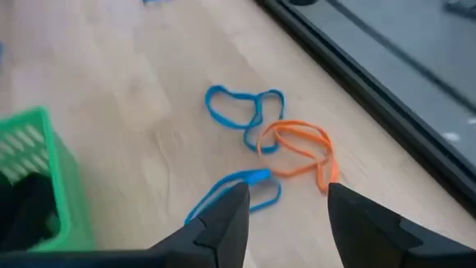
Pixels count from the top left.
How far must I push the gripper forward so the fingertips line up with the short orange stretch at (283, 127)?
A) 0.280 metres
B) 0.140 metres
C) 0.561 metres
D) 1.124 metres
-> B)
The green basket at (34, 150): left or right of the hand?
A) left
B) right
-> A)
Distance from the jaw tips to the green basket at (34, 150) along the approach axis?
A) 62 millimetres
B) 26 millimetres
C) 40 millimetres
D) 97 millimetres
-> D)
